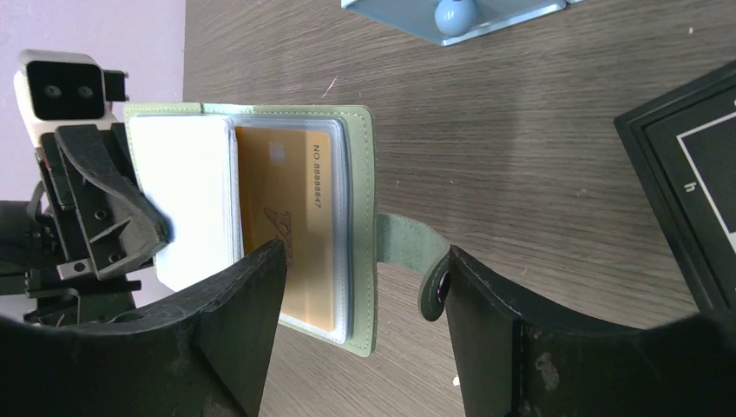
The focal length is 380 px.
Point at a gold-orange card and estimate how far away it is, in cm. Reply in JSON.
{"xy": [285, 156], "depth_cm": 15.1}
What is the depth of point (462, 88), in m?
0.22
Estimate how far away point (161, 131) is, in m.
0.18
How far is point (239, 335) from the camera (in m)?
0.10
